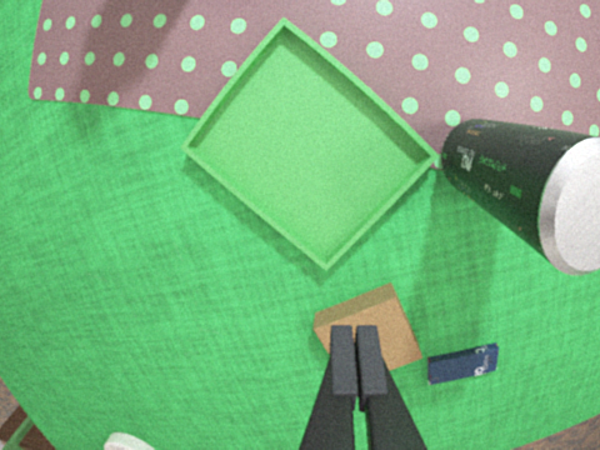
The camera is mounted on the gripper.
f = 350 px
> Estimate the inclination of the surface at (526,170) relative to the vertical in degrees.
0 degrees
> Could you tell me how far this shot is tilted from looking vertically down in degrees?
20 degrees
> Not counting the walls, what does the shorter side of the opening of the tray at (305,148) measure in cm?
10.1 cm
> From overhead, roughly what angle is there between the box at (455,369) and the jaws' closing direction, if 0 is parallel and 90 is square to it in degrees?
12 degrees
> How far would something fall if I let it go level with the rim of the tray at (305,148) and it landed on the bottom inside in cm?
1.2 cm
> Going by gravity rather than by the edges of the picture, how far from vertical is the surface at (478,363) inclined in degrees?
90 degrees
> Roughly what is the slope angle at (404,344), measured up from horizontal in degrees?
0 degrees
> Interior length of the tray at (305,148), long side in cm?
12.3 cm
